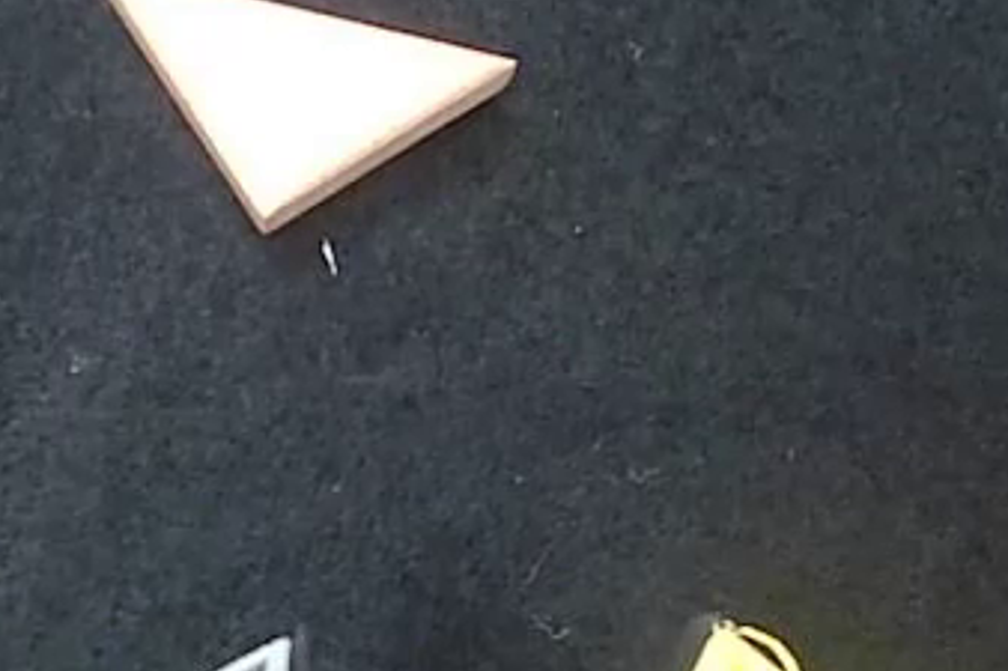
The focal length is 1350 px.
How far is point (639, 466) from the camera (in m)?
0.161
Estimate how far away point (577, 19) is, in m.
0.167
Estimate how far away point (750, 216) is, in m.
0.166
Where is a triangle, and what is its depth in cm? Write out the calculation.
Location: (305, 76)
Edge pixels: (257, 227), (308, 9)
Size in the image = sqrt((308 - 257)**2 + (227 - 9)**2) = 224 px
Real size ~ 2.6 cm
Depth = focal length * real size / size in the image = 1350 * 2.6 / 224 = 15.7 cm
